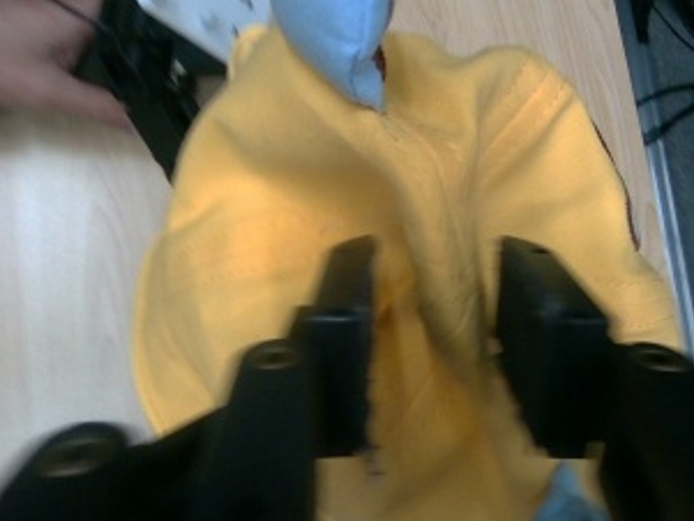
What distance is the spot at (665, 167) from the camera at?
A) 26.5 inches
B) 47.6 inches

B) 47.6 inches

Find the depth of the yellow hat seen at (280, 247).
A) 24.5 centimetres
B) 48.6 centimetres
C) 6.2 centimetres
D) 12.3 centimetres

D) 12.3 centimetres

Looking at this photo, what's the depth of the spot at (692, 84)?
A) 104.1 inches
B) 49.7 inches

B) 49.7 inches

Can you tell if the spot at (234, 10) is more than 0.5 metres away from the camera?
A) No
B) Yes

A) No

